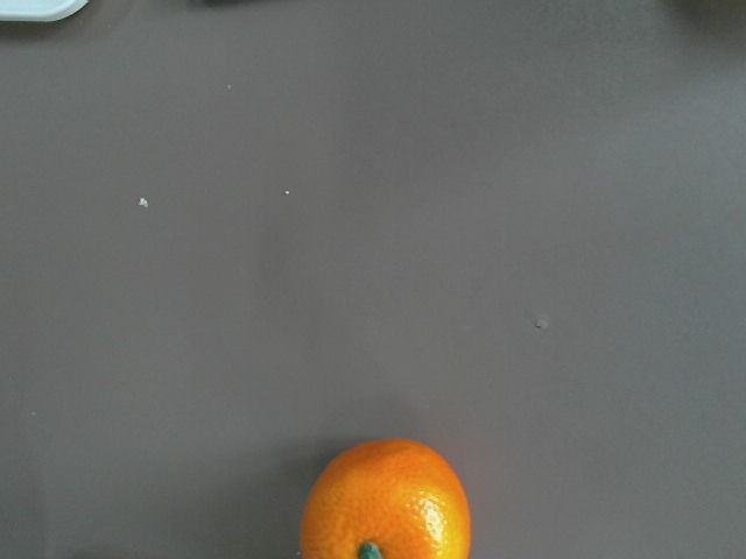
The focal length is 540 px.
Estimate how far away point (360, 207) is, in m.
0.27
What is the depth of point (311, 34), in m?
0.29
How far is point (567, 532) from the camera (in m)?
0.24
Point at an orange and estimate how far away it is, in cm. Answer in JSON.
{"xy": [387, 500], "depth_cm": 20.9}
